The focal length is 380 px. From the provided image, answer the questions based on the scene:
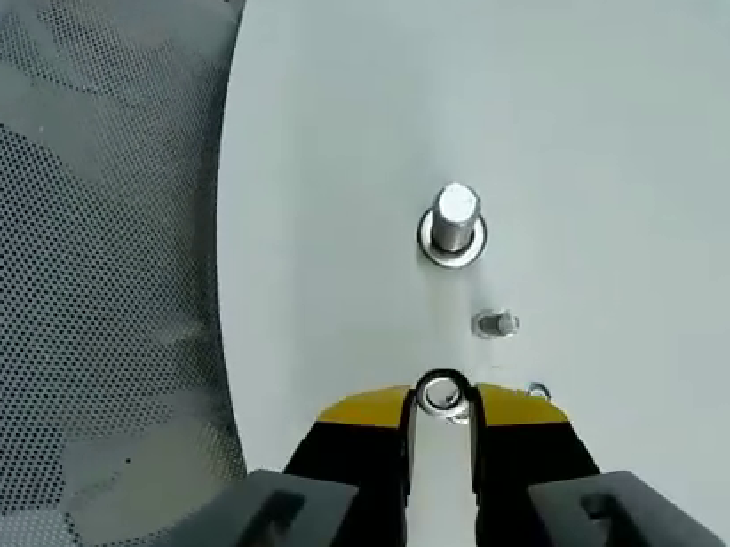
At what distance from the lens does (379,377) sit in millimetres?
208

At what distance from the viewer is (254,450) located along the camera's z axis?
213 millimetres

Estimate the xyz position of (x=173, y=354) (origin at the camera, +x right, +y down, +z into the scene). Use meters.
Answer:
(-0.134, 0.059, 0.232)

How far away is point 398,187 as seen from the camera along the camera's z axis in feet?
0.72

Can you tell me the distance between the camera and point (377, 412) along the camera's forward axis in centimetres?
9.1

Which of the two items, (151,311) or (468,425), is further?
(151,311)

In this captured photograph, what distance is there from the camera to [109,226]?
202 mm

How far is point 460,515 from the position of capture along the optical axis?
0.617ft

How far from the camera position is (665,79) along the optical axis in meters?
0.20

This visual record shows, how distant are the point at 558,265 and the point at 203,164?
0.857 feet

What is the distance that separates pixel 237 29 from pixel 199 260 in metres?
0.21

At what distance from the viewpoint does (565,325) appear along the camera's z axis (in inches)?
7.59

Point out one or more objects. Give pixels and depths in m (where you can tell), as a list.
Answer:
- steel threaded stud (453, 222): 0.145 m
- grey mesh chair (31, 261)
- small washer (443, 395): 0.136 m
- white table (634, 66): 0.202 m

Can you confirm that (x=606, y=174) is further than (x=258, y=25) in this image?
No

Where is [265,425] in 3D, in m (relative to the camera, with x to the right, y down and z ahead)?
(-0.064, 0.095, 0.215)

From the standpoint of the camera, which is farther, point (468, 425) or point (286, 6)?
point (286, 6)

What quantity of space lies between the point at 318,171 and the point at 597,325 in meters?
0.20

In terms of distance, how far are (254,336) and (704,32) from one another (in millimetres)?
474
